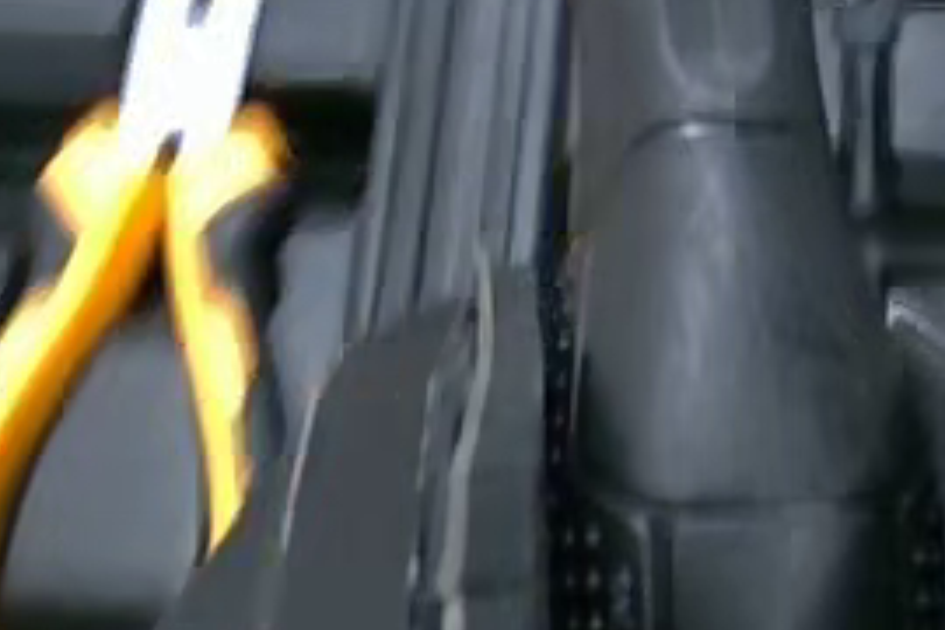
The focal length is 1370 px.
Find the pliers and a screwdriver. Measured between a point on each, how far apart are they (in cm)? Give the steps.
Pliers: at (99, 327), depth ≈ 18.6 cm
Screwdriver: at (708, 264), depth ≈ 8.2 cm
Offset across the image ≈ 7.6 cm
Depth offset = 18.6 − 8.2 = 10.4 cm
Total distance = √(offset across the image² + depth offset²) = √(7.6² + 10.4²) = 12.9 cm
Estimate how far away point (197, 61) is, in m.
0.200
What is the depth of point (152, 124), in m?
0.196
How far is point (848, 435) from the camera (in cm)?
7.8
